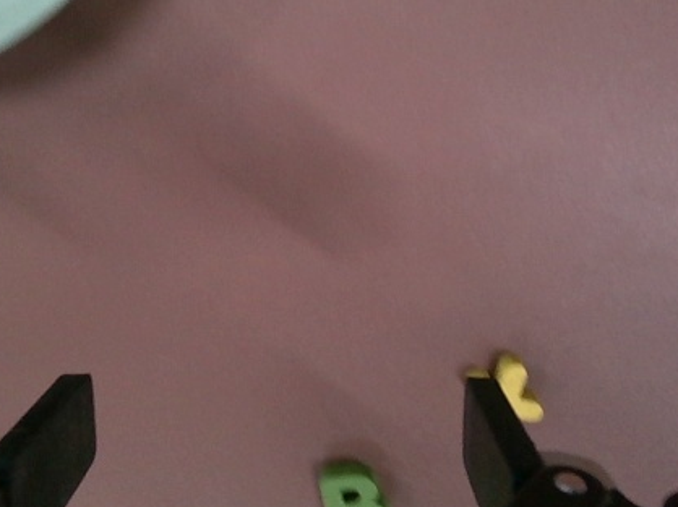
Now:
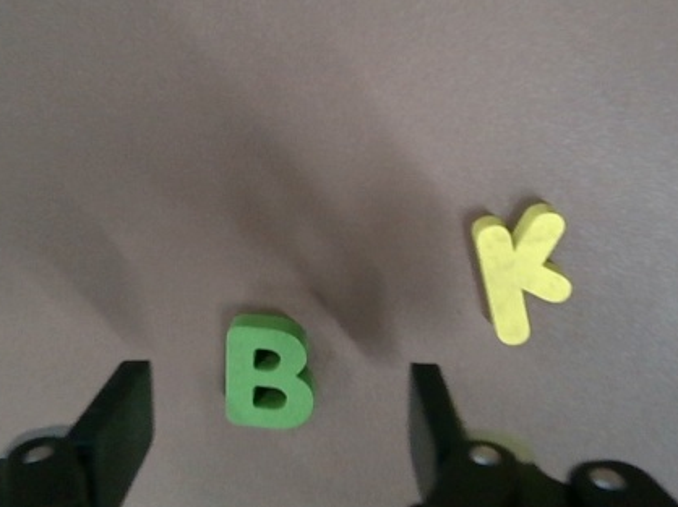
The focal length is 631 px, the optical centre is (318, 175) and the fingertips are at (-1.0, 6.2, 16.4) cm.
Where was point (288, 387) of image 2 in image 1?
out of view
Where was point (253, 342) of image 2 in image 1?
[339, 486]
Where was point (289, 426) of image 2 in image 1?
out of view
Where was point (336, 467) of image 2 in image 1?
out of view
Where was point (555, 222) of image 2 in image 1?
[521, 373]
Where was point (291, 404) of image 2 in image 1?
out of view
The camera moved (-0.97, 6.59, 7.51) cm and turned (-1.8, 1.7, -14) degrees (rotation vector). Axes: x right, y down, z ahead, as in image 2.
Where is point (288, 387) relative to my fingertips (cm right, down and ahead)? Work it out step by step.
In image 1: out of view, so can't triangulate
Estimated depth ≈ 17.3 cm
Right of the camera = (x - centre x) · depth / focal length = (288 - 318) · 17.3 / 631 = -0.8 cm
Down from the camera = (y - centre y) · depth / focal length = (387 - 175) · 17.3 / 631 = 5.8 cm
Offset = (right, down, depth) - fingertips = (-0.8, 5.8, 17.3) - (-1.0, 6.2, 16.4) = (0.2, -0.4, 0.9) cm
Between the fingers? maybe
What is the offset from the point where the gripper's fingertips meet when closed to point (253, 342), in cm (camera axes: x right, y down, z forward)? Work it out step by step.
In image 1: (339, 486)
Lens distortion: small
Without the rotation = (339, 486) rotated by (1.8, -1.7, 14) degrees = (248, 456)
Parallax in y = 456 - 342 = 114 px
Pixels from centre = 456 - 175 = 281 px
Depth = (focal length · move down - pixels from centre · move ahead) / parallax = (631 · 6.59 - 281 · 7.51) / 114 = (4158.29 - 2110.31) / 114 = 2047.98 / 114 = 18.0 cm
Right of the camera = (x - centre x) · depth / focal length = (253 - 318) · 18.0 / 631 = -1.9 cm
Down from the camera = (y - centre y) · depth / focal length = (342 - 175) · 18.0 / 631 = 4.8 cm
Offset = (right, down, depth) - fingertips = (-1.9, 4.8, 18.0) - (-1.0, 6.2, 16.4) = (-0.9, -1.4, 1.6) cm
Between the fingers? no
